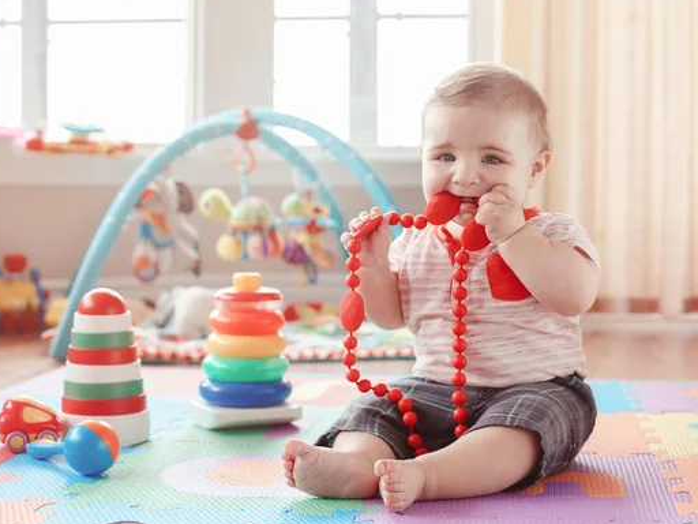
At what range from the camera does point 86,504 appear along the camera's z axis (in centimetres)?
104

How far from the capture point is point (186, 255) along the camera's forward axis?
9.40ft

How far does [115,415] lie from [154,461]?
10 cm

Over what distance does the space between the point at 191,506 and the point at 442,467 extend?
0.85ft

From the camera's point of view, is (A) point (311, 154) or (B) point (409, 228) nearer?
(B) point (409, 228)

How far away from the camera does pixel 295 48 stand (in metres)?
2.98

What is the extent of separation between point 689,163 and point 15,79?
6.42 feet

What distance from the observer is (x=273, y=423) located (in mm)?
1447

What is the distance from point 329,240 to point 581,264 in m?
1.61

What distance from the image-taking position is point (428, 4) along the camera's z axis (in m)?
2.96

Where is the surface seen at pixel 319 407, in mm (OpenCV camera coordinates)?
(-47, 232, 1611)

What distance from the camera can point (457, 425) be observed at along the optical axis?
116 cm

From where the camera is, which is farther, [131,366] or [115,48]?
[115,48]

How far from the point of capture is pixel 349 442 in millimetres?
1108

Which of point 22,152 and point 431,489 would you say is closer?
point 431,489

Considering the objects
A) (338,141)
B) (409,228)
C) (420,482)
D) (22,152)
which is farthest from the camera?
(22,152)

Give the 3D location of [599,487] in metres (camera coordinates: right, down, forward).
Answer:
(0.27, 0.25, 1.10)

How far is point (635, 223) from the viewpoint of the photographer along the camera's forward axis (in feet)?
8.65

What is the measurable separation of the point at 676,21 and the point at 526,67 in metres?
0.40

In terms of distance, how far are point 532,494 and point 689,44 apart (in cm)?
185

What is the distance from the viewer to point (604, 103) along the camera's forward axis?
8.75ft

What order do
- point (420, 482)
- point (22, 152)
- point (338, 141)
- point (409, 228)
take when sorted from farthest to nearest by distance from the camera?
point (22, 152)
point (338, 141)
point (409, 228)
point (420, 482)

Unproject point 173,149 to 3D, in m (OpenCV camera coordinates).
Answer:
(-0.39, -0.25, 2.27)
